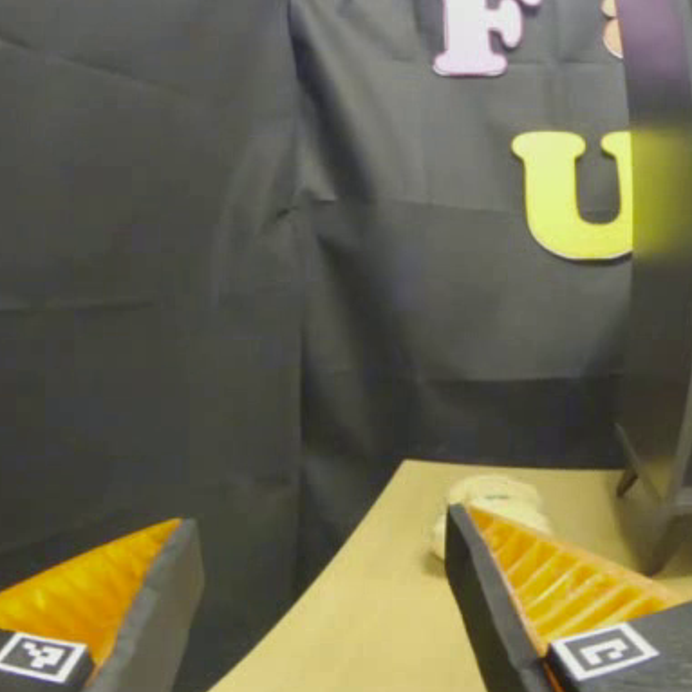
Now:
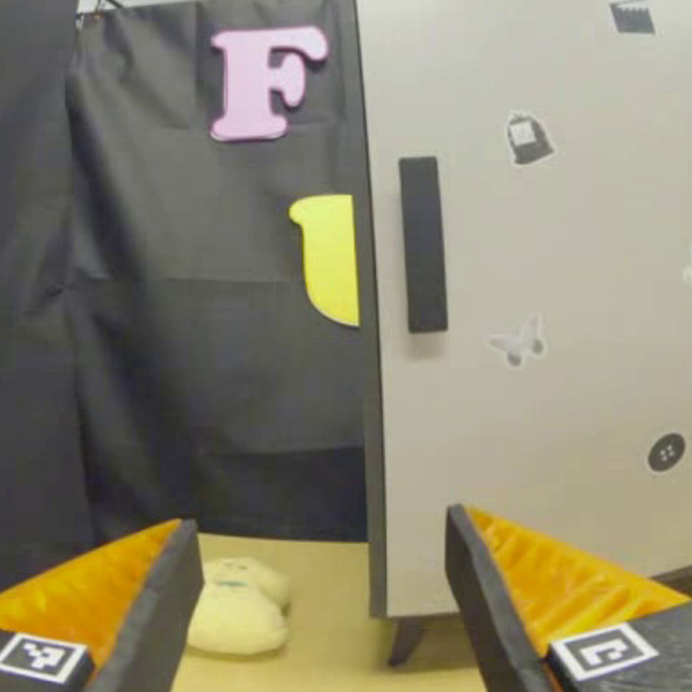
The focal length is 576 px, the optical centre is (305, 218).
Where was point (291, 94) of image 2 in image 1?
[509, 36]
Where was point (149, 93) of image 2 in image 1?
[370, 26]
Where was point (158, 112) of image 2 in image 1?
[381, 45]
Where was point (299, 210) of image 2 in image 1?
[520, 144]
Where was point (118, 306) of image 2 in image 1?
[345, 228]
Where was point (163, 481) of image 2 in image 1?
[378, 408]
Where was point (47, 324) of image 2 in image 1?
[278, 243]
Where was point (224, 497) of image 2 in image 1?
[439, 425]
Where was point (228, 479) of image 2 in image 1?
[443, 406]
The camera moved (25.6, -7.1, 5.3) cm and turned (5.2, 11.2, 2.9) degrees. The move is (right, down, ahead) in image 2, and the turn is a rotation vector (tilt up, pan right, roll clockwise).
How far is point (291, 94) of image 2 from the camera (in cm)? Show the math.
Match in image 1: (509, 36)
Lens distortion: too large to triangulate
Depth ≈ 139.9 cm
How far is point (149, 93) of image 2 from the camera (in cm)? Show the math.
Match in image 1: (370, 26)
Lens distortion: too large to triangulate
Depth ≈ 141.2 cm
